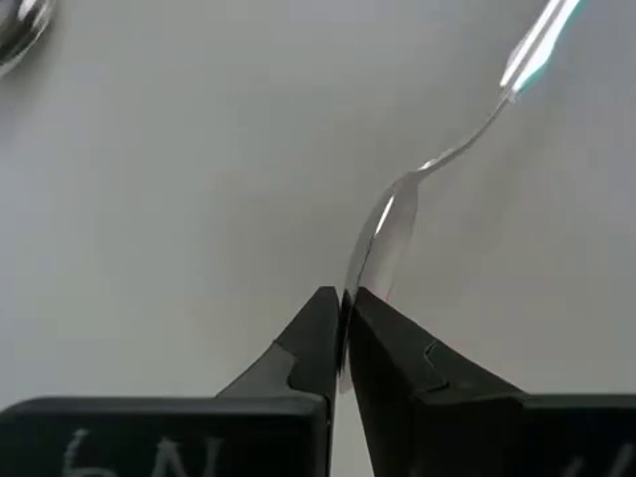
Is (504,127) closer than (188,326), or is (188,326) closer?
(504,127)

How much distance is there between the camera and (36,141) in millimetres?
184

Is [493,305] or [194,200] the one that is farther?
[194,200]

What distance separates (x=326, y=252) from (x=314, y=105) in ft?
0.166

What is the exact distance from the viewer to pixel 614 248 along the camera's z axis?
124 mm

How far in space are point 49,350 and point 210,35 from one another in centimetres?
15.2

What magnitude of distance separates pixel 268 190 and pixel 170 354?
7.7cm

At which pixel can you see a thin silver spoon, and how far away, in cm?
(386,236), 14.2 cm

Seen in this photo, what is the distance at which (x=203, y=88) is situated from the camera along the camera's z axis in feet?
0.522

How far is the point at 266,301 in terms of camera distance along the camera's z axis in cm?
15.6

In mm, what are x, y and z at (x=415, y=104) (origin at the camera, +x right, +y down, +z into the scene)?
(31, -43, 137)

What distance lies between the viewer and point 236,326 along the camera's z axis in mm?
161

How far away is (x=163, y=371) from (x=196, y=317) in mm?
28

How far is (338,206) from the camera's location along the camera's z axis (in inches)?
5.77

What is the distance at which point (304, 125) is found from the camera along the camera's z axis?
0.149 m

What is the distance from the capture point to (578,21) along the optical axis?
123 millimetres

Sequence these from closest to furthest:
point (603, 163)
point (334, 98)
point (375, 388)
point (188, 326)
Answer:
point (375, 388)
point (603, 163)
point (334, 98)
point (188, 326)

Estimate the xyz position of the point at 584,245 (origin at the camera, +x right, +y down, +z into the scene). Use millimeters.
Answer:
(77, 2, 126)
